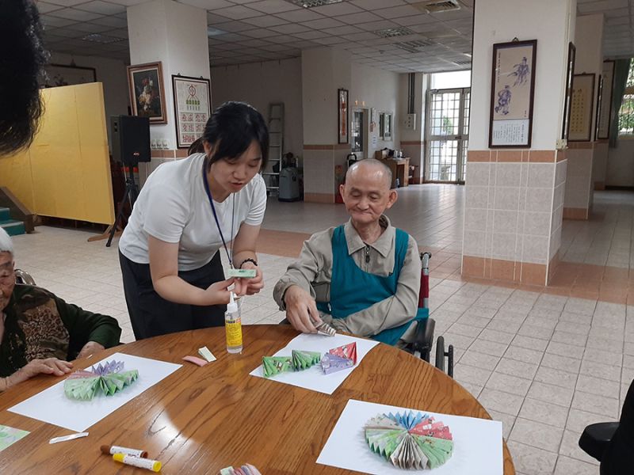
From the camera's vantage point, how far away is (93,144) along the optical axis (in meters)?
6.90

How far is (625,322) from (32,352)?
12.3 feet

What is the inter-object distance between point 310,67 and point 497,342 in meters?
7.89

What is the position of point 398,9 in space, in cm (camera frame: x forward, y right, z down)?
(670, 116, -325)

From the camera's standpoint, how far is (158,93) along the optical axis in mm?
6352

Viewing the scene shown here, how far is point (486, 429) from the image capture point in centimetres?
103

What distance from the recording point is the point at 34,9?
0.73 m

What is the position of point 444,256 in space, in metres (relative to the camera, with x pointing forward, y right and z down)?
(5.54, 1.51, 0.22)

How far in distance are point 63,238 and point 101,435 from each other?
684cm

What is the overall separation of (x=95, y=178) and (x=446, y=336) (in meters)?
5.86

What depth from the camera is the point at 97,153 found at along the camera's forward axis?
690 centimetres

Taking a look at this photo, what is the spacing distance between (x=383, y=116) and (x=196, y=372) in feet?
40.9

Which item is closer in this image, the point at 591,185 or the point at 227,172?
the point at 227,172

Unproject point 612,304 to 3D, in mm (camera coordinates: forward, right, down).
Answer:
(3857, 2426, 549)

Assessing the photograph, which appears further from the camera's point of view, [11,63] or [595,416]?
[595,416]

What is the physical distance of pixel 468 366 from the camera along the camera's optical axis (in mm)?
2826

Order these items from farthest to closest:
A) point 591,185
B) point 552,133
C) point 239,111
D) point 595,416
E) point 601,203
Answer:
point 601,203
point 591,185
point 552,133
point 595,416
point 239,111

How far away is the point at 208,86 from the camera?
6.83 meters

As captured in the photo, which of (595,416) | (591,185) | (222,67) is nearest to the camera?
(595,416)

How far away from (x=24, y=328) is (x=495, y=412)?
210cm

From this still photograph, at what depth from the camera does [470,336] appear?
129 inches

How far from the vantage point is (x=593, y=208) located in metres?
8.90

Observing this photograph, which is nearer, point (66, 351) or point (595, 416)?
point (66, 351)
